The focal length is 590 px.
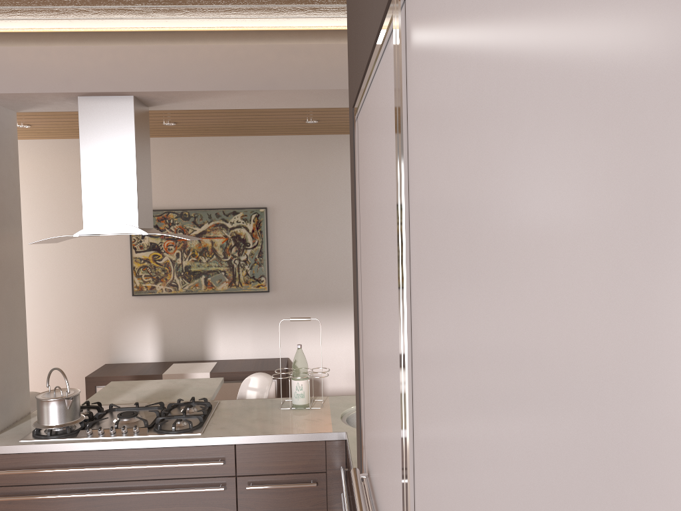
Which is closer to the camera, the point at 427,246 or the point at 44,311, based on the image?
the point at 427,246

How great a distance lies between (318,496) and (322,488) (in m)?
0.04

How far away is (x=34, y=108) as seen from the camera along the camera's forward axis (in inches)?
114

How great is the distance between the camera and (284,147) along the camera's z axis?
554 cm

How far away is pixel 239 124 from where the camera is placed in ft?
16.1

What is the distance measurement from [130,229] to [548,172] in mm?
2650

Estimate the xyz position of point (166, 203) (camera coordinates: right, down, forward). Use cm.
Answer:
(-162, -49, 551)

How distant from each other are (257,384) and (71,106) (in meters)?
2.07

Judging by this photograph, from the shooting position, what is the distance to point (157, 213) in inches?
216

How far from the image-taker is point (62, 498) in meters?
2.57

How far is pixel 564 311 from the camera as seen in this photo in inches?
9.1

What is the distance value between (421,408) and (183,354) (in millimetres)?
5324

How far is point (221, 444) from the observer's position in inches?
102

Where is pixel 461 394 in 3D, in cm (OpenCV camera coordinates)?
(8, 9, 40)

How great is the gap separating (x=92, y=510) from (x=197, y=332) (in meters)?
3.03

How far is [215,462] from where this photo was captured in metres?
2.57

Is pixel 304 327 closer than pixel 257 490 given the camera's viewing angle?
No

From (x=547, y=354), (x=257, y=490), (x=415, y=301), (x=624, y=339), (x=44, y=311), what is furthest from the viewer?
(x=44, y=311)

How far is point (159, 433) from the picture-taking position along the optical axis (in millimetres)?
2638

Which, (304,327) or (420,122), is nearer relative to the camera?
(420,122)

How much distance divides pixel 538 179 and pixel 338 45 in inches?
99.9

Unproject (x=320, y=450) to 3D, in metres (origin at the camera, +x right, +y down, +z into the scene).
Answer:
(-0.09, 0.87, 2.62)

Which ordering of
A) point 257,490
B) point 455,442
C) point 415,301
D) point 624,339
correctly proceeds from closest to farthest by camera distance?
point 624,339
point 455,442
point 415,301
point 257,490
